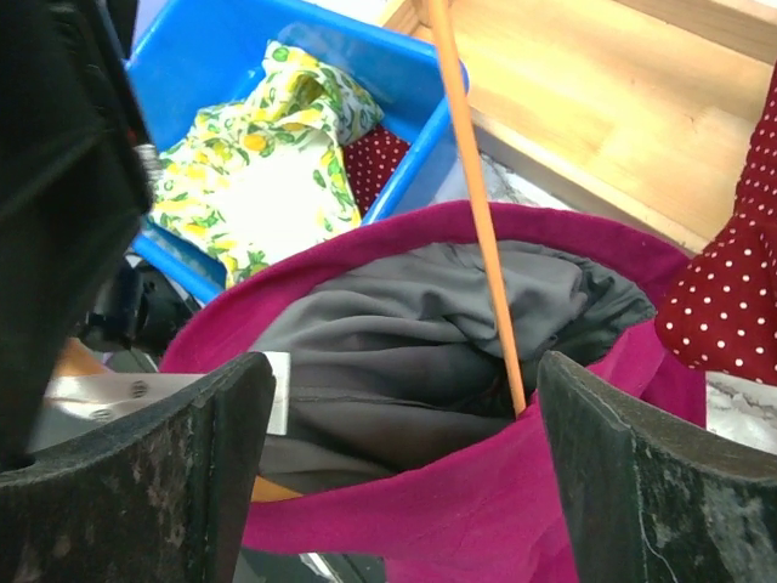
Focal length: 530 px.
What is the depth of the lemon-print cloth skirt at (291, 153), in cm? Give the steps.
True size: about 22.7 cm
Endpoints: (204, 251), (355, 82)
Apparent size = sqrt((355 - 204)^2 + (251 - 82)^2) = 227 px
Depth = focal length * true size / apparent size = 530 * 22.7 / 227 = 53.0 cm
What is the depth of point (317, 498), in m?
0.167
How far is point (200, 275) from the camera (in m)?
0.495
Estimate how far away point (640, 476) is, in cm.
7.8
